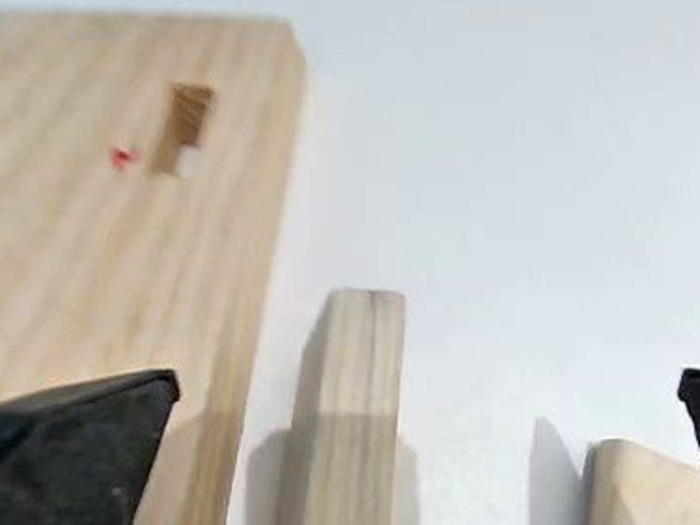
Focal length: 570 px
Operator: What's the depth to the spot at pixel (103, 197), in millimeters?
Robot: 166 mm
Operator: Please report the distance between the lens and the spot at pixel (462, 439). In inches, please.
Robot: 5.8 in
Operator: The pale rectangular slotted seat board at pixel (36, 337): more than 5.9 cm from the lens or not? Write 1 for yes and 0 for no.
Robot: 1
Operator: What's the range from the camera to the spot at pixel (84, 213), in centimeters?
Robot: 16.4 cm
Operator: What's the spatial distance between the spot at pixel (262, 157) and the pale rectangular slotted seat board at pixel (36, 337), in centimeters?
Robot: 7.4 cm
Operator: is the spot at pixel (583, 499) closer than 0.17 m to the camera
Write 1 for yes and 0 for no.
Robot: 1
